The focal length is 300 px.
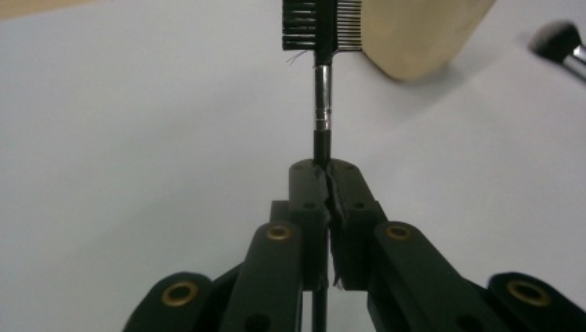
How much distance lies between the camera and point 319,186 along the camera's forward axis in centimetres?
9.5

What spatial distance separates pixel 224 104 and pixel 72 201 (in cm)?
11.3

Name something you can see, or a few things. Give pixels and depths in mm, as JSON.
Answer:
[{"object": "black comb brush", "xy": [321, 42], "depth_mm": 93}]

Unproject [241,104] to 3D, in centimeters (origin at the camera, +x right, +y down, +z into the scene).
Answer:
(-3.9, -4.6, 22.4)

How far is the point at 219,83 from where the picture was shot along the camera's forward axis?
23.2 centimetres

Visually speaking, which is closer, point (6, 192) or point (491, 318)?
point (491, 318)

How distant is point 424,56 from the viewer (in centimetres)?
22.6

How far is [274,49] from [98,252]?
0.198 m

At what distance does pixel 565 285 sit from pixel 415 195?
0.330ft

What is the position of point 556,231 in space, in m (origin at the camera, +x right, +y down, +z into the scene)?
(0.175, 0.043, 0.199)

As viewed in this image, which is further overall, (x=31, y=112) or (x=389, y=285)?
(x=31, y=112)

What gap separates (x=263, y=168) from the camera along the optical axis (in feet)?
0.651

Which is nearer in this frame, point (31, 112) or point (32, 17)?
point (31, 112)

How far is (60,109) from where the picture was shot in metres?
0.204

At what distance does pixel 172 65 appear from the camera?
0.774 ft

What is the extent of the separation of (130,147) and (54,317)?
10.0 cm

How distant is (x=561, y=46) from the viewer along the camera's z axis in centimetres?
28.3

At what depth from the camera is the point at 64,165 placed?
0.604 ft
